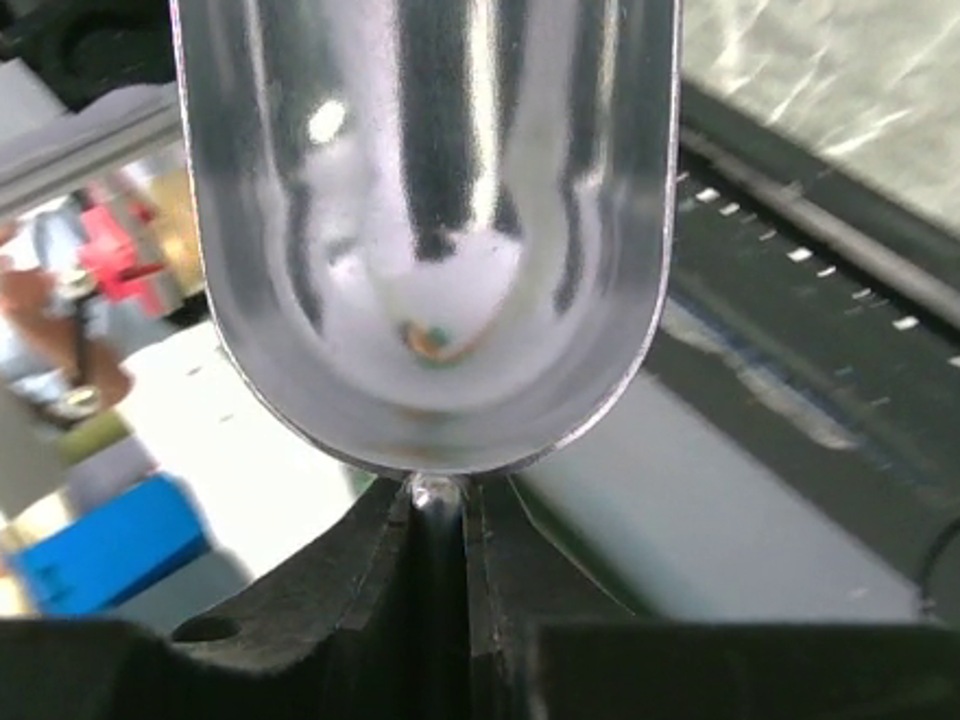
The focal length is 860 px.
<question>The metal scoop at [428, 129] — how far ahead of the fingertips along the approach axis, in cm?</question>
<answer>The metal scoop at [428, 129]: 0.8 cm.</answer>
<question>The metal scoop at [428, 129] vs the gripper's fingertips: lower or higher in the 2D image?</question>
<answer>In the 2D image, the metal scoop at [428, 129] appears higher than the gripper's fingertips.</answer>
